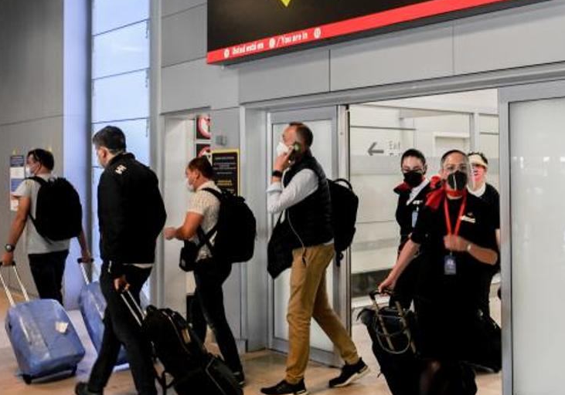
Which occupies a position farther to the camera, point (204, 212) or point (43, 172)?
point (43, 172)

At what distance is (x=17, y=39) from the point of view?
9.21m

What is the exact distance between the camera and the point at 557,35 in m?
3.70

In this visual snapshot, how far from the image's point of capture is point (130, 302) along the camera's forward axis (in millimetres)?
4304

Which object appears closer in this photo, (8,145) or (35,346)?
(35,346)

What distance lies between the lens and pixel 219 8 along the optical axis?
597cm

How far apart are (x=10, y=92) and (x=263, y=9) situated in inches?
198

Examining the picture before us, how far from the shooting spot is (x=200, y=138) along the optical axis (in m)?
7.36

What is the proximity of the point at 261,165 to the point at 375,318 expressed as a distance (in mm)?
2140

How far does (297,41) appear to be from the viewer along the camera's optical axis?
521 centimetres

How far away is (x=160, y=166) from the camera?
6.99 meters

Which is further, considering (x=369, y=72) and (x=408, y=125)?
(x=408, y=125)

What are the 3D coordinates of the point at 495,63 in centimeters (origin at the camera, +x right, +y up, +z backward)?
(115, 72, -401)

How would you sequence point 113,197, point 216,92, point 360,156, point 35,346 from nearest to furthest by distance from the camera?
1. point 113,197
2. point 35,346
3. point 216,92
4. point 360,156

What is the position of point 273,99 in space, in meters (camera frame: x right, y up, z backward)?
(-0.06, 0.73, -5.59)

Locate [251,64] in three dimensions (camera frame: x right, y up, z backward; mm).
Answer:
(-236, 1022, -5783)

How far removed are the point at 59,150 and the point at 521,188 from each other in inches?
220

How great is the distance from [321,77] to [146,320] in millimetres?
2060

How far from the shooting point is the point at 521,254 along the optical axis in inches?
163

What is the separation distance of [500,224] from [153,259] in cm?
198

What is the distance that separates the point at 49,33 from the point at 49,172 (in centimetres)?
321

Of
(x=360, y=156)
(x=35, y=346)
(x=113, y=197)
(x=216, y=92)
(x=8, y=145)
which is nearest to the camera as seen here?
(x=113, y=197)

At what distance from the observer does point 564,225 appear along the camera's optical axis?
392 centimetres
